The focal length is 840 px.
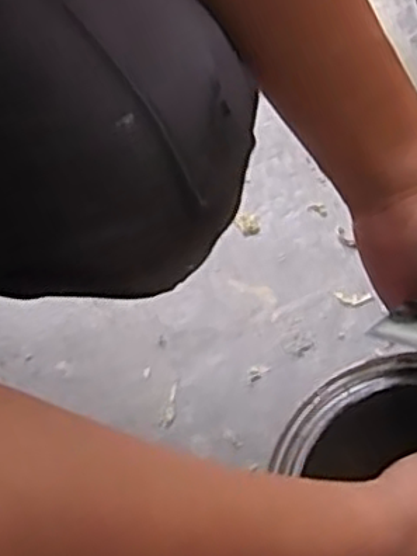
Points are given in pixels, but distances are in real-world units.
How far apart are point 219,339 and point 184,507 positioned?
1.012 feet

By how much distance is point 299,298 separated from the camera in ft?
1.927

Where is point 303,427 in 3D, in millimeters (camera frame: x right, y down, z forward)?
(44, 69, 399)

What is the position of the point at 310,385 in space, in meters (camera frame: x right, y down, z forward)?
(0.067, 0.070, 0.561)

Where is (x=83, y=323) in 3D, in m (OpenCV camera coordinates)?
(-0.087, 0.031, 0.589)

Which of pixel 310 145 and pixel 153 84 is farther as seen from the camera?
pixel 310 145

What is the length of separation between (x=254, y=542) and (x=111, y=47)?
17.3cm

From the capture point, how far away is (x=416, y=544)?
31.1 cm

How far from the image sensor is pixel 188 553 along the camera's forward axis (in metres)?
0.262

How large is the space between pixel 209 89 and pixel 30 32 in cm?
6.8

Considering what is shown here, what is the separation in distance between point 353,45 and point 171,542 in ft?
0.760

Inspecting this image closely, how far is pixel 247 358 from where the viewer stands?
1.867ft

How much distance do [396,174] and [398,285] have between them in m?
0.059

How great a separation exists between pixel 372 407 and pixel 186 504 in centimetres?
28.4

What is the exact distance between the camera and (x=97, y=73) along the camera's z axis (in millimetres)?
289

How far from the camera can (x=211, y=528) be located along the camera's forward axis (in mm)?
270

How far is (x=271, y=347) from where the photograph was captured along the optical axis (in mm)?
573

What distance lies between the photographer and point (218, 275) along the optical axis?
59.4 centimetres

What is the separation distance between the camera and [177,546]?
0.855ft

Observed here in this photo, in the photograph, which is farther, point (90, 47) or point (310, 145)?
point (310, 145)

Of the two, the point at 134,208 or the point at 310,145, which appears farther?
the point at 310,145
